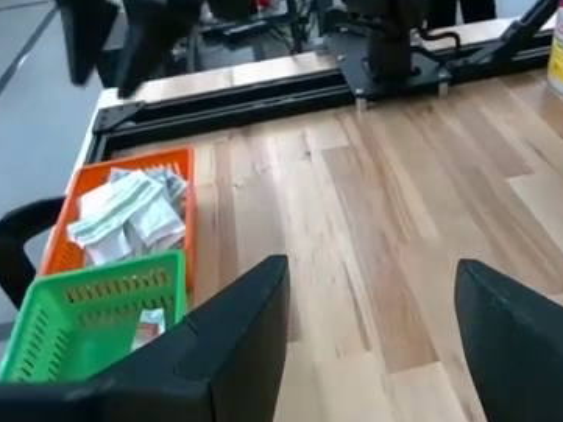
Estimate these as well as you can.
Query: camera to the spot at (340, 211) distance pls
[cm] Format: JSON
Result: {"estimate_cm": 48.0}
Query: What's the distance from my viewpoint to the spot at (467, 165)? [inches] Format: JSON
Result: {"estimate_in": 19.7}
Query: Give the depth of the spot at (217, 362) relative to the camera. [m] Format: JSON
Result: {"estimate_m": 0.064}
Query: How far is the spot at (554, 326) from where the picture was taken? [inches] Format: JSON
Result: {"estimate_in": 2.8}
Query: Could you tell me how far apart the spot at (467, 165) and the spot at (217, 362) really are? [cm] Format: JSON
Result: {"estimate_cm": 48.3}
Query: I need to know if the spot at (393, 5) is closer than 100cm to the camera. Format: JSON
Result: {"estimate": true}
